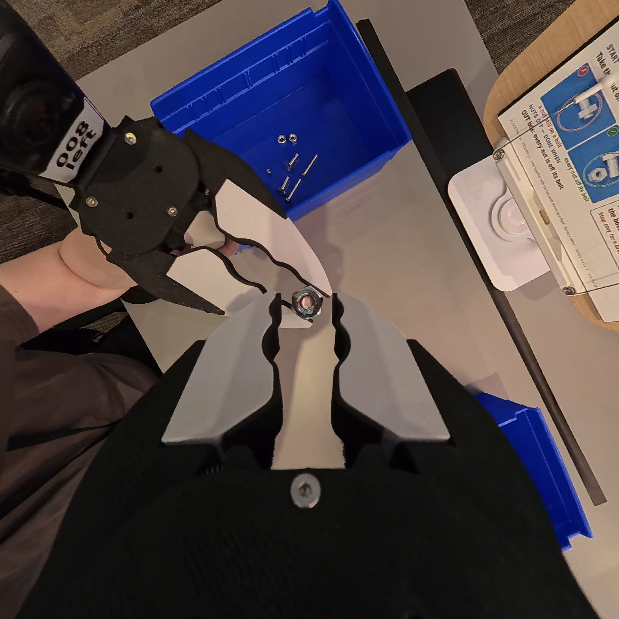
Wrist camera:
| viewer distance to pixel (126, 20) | 1120 mm |
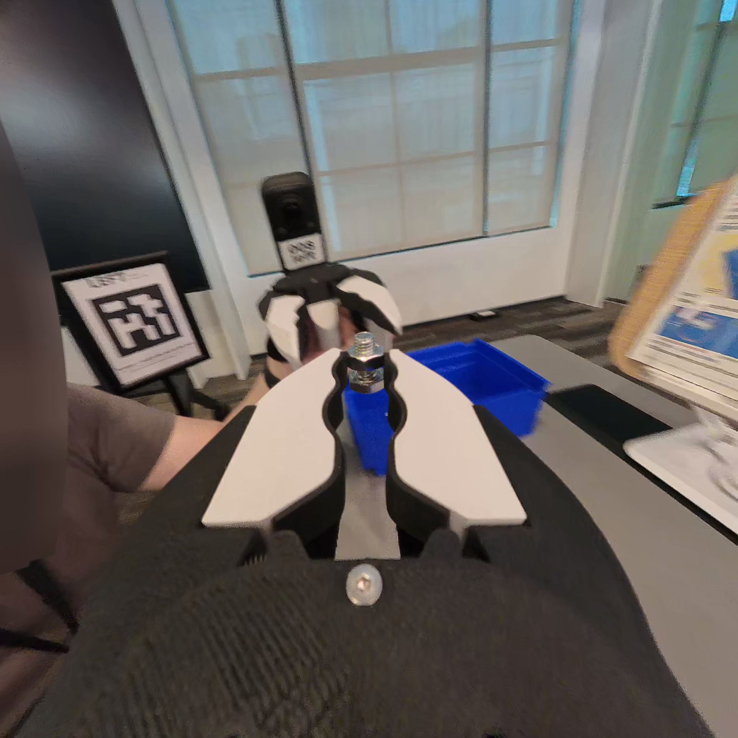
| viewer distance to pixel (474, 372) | 660 mm |
